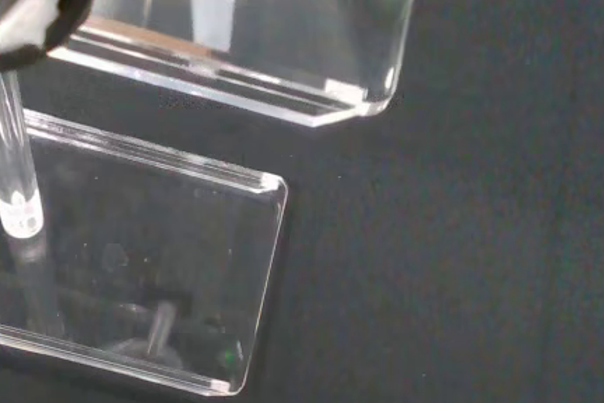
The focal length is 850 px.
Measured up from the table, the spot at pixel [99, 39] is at 18 cm.
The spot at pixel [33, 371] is 0 cm above the table.
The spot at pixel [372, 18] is 19 cm above the table.
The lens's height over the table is 32 cm.
